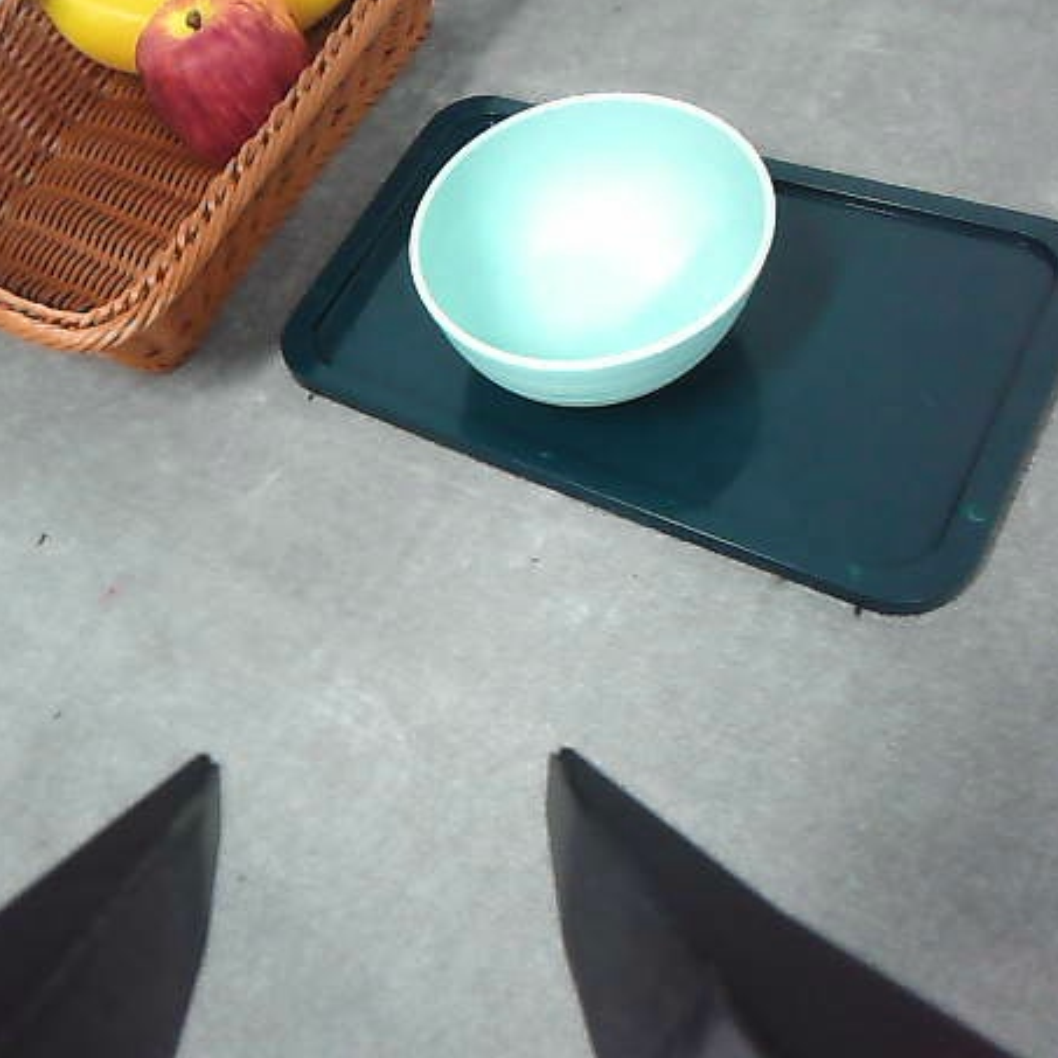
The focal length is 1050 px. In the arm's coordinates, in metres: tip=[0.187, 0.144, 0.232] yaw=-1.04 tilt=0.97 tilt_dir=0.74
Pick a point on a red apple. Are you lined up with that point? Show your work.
Red apple: at (223, 52)
Going straight down, the gripper lands at: (598, 1030)
Offset right in the picture ≈ -0.101 m
Offset up in the picture ≈ 0.351 m
Picture right, in the arm's axes = (cos(yaw), sin(yaw)) = (cos(-1.04), sin(-1.04)) = (0.506, -0.862)
Picture up, in the arm's axes = (-sin(yaw), cos(yaw)) = (0.862, 0.506)
Move = offset right × picture right + offset up × picture up = -0.101 × (0.506, -0.862) + 0.351 × (0.862, 0.506) = (0.251, 0.265) m
New position = tip + move = (0.187, 0.144) + (0.251, 0.265) = (0.438, 0.409) m
Length of the move = √(0.251² + 0.265²) = 0.365 m
Lined up (within 0.02 m)? 0.365 ≥ 0.02, so no
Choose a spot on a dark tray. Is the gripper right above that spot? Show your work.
Dark tray: at (844, 449)
Going straight down, the gripper lands at: (598, 1030)
Offset right in the picture ≈ 0.101 m
Offset up in the picture ≈ 0.175 m
Picture right, in the arm's axes = (cos(yaw), sin(yaw)) = (cos(-1.04), sin(-1.04)) = (0.506, -0.862)
Picture up, in the arm's axes = (-sin(yaw), cos(yaw)) = (0.862, 0.506)
Move = offset right × picture right + offset up × picture up = 0.101 × (0.506, -0.862) + 0.175 × (0.862, 0.506) = (0.202, 0.001) m
New position = tip + move = (0.187, 0.144) + (0.202, 0.001) = (0.389, 0.145) m
Length of the move = √(0.202² + 0.001²) = 0.202 m
Lined up (within 0.02 m)? 0.202 ≥ 0.02, so no
